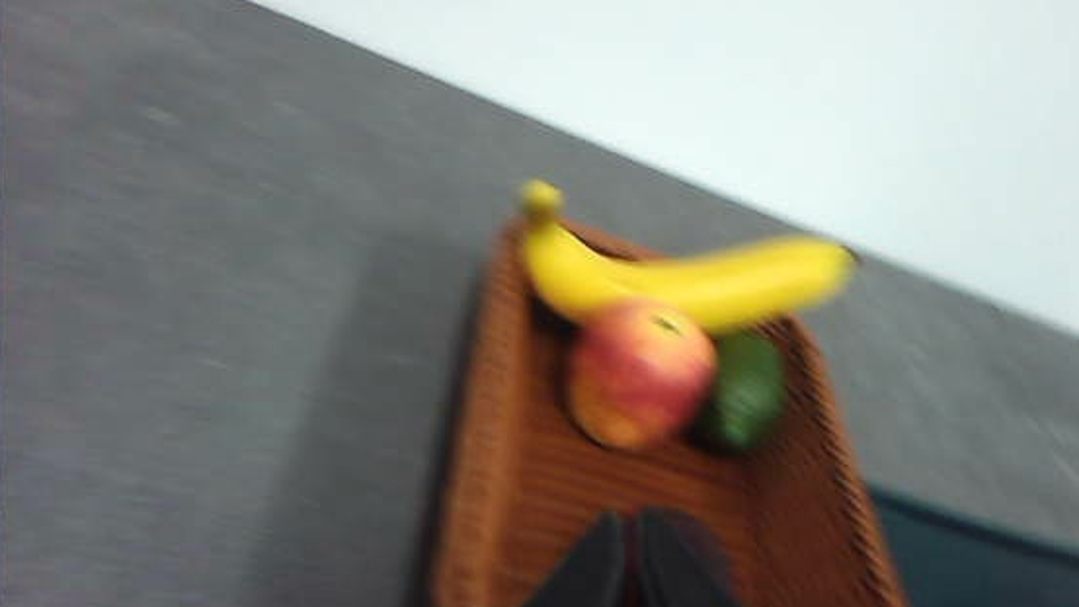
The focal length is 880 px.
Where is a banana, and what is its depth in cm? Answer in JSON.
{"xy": [730, 289], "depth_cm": 48.1}
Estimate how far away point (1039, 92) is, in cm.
77.5
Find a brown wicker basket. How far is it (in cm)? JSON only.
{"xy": [787, 508], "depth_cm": 44.1}
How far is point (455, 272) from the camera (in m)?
0.526
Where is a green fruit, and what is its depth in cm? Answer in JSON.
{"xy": [744, 406], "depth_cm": 45.2}
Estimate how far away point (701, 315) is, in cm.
47.7
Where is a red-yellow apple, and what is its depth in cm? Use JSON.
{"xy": [644, 362], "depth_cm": 41.3}
